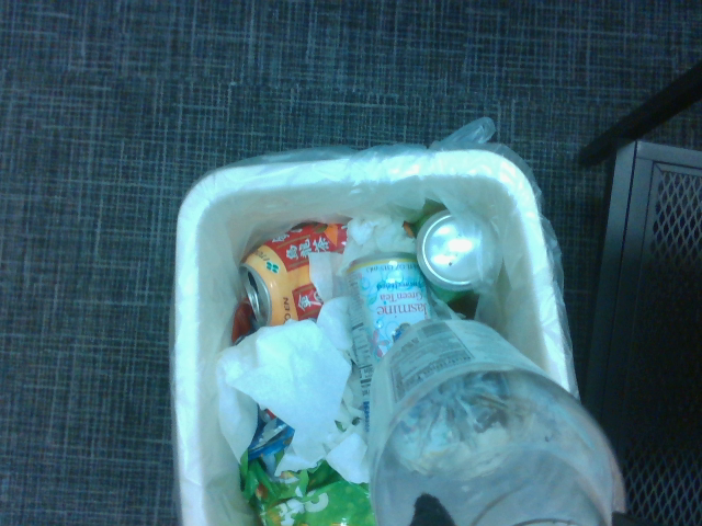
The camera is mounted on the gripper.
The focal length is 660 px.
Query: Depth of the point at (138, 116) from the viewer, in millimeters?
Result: About 764 millimeters.
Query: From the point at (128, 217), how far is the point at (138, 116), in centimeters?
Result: About 11.7 centimeters.
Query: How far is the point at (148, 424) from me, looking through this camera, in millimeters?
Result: About 730 millimeters.
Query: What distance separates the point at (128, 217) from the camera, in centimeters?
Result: About 75.3 centimeters.
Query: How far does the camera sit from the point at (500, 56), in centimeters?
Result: About 77.2 centimeters.
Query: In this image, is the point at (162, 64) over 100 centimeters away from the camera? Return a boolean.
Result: False
